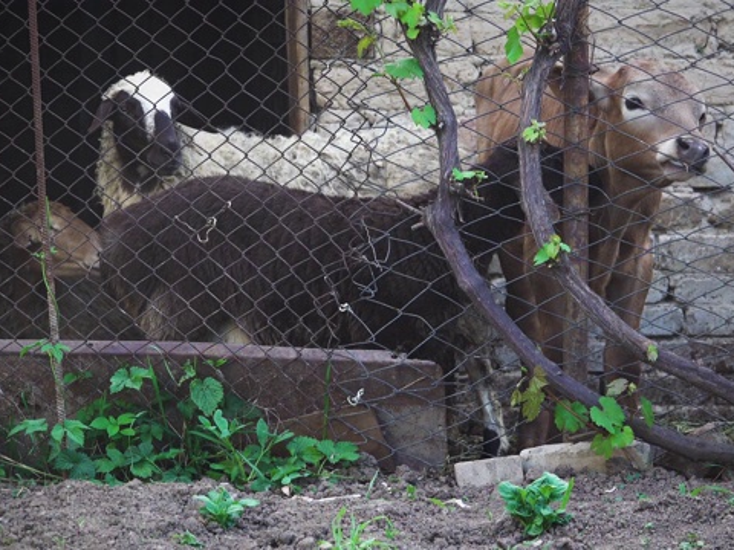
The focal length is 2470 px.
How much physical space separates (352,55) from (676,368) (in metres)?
4.64

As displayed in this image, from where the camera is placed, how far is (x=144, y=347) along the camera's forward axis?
8947 mm

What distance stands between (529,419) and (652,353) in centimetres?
53

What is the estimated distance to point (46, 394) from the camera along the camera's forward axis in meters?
8.89

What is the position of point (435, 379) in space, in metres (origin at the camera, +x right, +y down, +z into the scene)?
(0.24, 0.37, 8.81)

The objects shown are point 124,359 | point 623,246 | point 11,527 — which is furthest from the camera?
point 623,246

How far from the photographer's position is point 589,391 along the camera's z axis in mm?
7782

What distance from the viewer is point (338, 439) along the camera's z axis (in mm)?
8720

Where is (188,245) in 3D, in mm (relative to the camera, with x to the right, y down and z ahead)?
(-765, -128, 10634)

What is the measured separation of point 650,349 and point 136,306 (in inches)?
161

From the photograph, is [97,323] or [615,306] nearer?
[615,306]

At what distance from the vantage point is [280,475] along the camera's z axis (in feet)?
26.7

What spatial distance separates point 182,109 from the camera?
1529 centimetres

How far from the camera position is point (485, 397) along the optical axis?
10.9 m

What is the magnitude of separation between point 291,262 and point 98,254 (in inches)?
49.0

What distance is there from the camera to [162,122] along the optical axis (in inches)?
528

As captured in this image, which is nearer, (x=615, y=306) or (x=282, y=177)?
(x=615, y=306)

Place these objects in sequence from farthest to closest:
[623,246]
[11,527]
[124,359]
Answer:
[623,246] → [124,359] → [11,527]

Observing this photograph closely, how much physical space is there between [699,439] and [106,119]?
20.5 ft

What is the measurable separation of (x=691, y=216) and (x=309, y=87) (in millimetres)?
1959

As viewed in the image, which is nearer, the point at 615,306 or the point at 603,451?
the point at 603,451

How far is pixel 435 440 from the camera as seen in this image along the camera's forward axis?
879 centimetres

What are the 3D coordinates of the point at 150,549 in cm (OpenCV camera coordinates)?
(-56, 71, 641)
